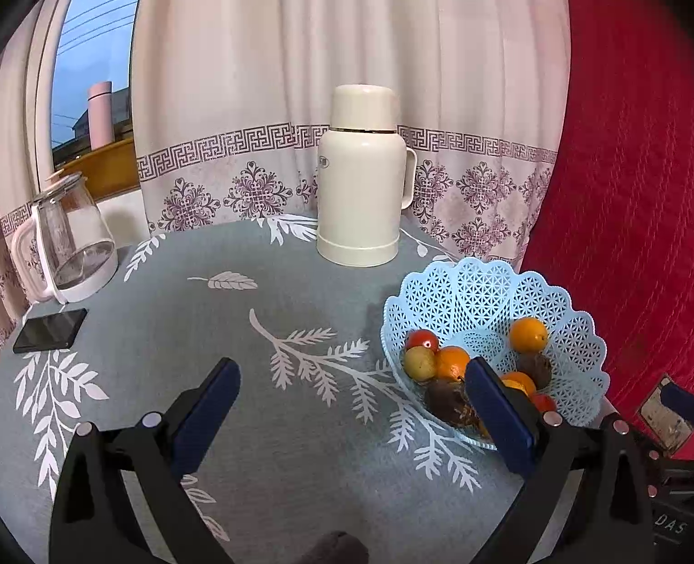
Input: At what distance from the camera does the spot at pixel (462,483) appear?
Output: 146 millimeters
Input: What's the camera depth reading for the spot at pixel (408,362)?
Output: 201 millimeters
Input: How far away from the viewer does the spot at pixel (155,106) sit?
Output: 350 millimeters
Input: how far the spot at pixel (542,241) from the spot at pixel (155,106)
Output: 1242 millimeters
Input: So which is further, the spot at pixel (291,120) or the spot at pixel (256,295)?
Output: the spot at pixel (291,120)
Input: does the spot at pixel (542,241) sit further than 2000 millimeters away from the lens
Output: no
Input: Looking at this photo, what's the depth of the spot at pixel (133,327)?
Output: 263 millimeters
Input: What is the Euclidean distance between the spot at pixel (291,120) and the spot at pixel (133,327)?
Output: 453 millimeters
